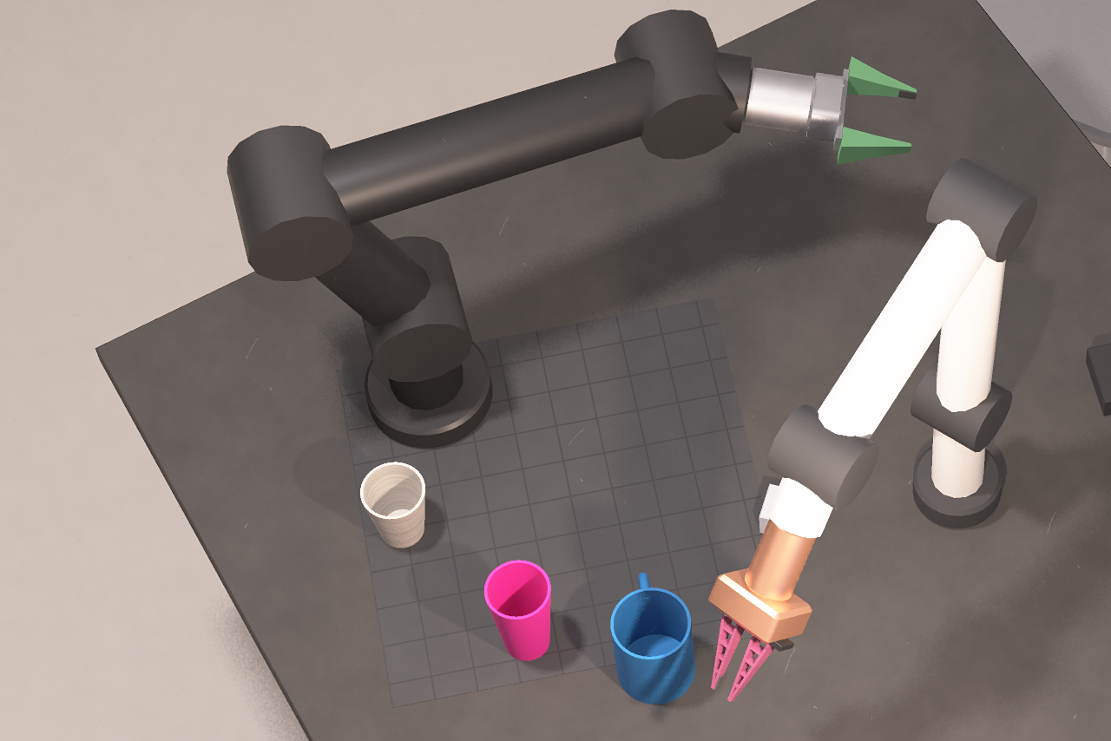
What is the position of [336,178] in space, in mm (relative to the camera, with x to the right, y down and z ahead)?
(-211, -185, 3044)

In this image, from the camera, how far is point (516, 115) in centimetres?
311.1

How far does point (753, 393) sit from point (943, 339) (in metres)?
0.378

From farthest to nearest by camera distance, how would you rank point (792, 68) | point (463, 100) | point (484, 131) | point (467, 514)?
point (463, 100)
point (792, 68)
point (467, 514)
point (484, 131)

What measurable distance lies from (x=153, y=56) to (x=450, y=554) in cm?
175.9

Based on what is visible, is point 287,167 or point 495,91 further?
point 495,91

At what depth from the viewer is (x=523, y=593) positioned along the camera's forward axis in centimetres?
321.2

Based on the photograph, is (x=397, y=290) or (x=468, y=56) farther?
(x=468, y=56)

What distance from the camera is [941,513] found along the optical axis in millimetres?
3252

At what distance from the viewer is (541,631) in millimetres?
3183

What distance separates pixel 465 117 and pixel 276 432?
0.484 m

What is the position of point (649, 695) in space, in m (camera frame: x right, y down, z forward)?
(0.095, 0.326, 3.181)

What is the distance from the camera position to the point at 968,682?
3.182 m

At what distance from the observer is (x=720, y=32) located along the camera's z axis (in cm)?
478.8

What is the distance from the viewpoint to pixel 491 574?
316.4 cm

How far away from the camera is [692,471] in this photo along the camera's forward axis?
10.946ft

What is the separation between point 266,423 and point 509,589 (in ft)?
1.232
